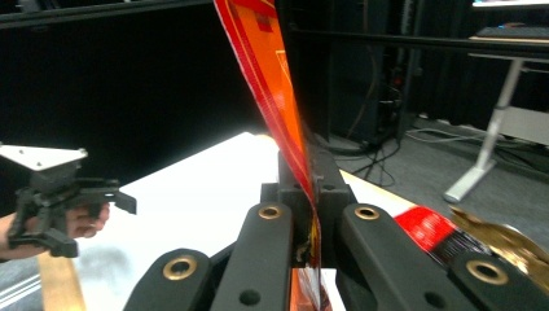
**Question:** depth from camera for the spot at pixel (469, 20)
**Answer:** That's 1.66 m.

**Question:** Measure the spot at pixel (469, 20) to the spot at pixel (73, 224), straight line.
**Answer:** Roughly 2.12 m in a straight line.

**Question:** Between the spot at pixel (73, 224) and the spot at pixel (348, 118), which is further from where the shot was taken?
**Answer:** The spot at pixel (348, 118) is the more distant one.

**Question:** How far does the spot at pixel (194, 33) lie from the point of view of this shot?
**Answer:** Close to 1.22 m.

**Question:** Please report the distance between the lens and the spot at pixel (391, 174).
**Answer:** Close to 1.64 m.

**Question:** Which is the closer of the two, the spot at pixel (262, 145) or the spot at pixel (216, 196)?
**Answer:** The closer one is the spot at pixel (216, 196).

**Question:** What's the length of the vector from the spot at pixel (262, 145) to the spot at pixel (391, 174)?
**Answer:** Estimated: 1.14 m.

